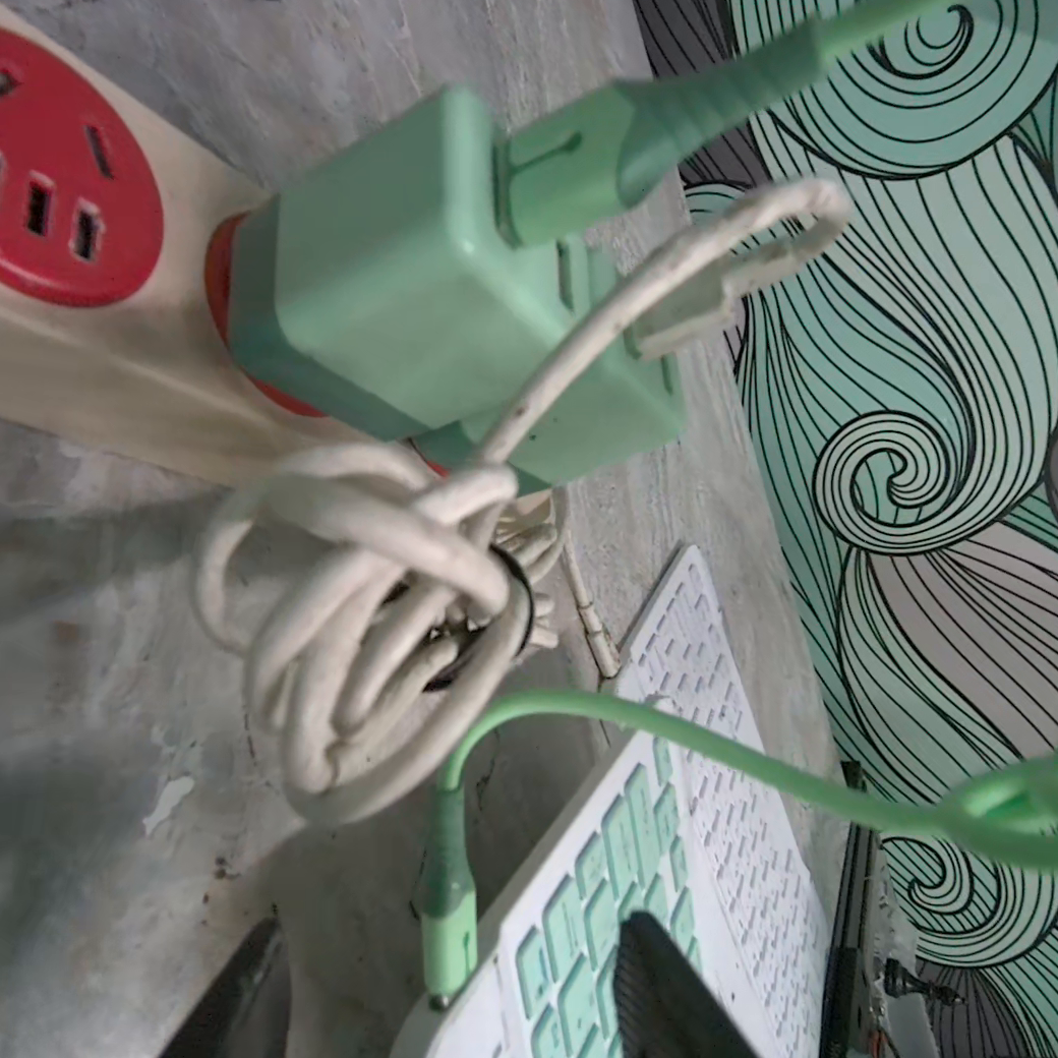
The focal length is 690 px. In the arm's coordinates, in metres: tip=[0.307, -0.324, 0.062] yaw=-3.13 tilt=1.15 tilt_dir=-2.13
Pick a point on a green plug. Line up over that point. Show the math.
Green plug: at (449, 926)
Spot straight below the gripper: (235, 917)
Error right in the picture ≈ 0.013 m
Error up in the picture ≈ 0.000 m
Picture right, in the arm's axes = (cos(yaw), sin(yaw)) = (cos(-3.13), sin(-3.13)) = (-1.000, -0.012)
Picture up, in the arm's axes = (-sin(yaw), cos(yaw)) = (0.012, -1.000)
Move = error right × picture right + error up × picture up = 0.013 × (-1.000, -0.012) + 0.000 × (0.012, -1.000) = (-0.013, 0.000) m
Goal = tip + move = (0.307, -0.324) + (-0.013, 0.000) = (0.294, -0.324) m
Length of the move = √((-0.013)² + 0.000²) = 0.013 m
Lined up already (within 0.02 m)? 0.013 < 0.02, so yes
